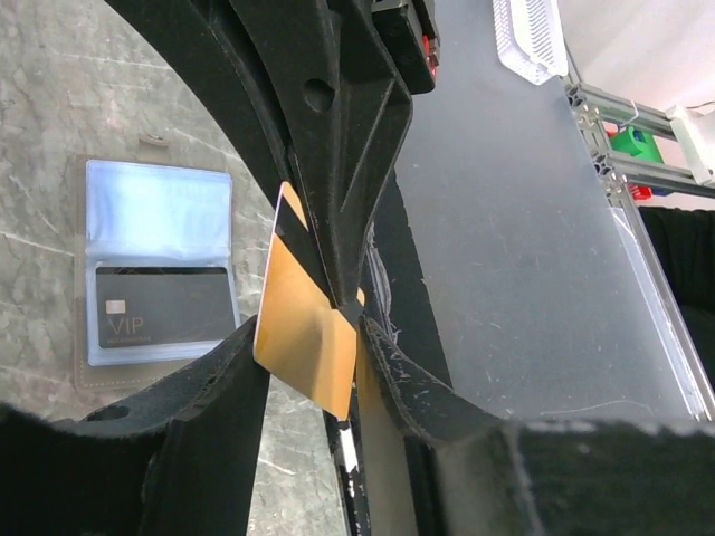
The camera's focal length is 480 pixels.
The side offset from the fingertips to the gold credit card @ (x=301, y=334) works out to 0.3 cm left.
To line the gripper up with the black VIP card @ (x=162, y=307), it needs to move 10.5 cm left.
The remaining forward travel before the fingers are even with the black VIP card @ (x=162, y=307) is 9.6 cm.
